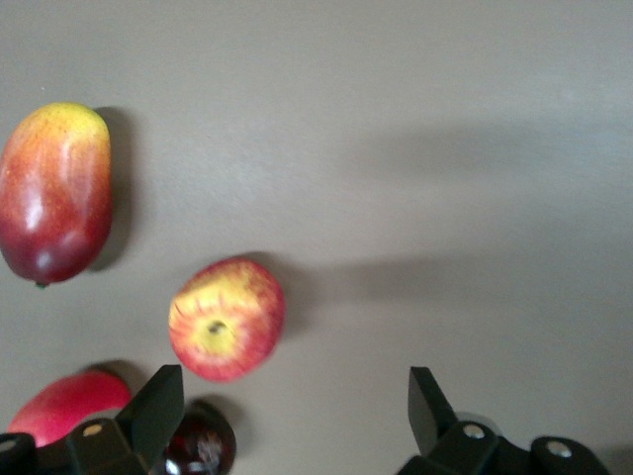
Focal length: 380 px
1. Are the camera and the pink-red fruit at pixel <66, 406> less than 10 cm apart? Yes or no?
no
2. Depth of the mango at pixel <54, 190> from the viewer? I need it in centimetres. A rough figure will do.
The scene depth at the mango at pixel <54, 190> is 23 cm.
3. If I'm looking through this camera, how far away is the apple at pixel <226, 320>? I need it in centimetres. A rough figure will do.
The distance from the camera to the apple at pixel <226, 320> comes out to 23 cm.
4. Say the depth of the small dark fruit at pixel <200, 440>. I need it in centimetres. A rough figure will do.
The distance between the lens and the small dark fruit at pixel <200, 440> is 26 cm.
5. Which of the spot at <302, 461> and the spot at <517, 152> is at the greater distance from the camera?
Of the spot at <302, 461> and the spot at <517, 152>, the one sitting further away is the spot at <302, 461>.
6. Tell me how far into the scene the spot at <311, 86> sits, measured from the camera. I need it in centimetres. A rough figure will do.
The spot at <311, 86> appears at a camera distance of 25 cm.
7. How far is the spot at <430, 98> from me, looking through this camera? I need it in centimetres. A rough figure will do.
The estimated depth of the spot at <430, 98> from the camera is 25 cm.
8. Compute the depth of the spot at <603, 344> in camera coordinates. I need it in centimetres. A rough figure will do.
From the viewpoint of this photo, the spot at <603, 344> is 27 cm away.
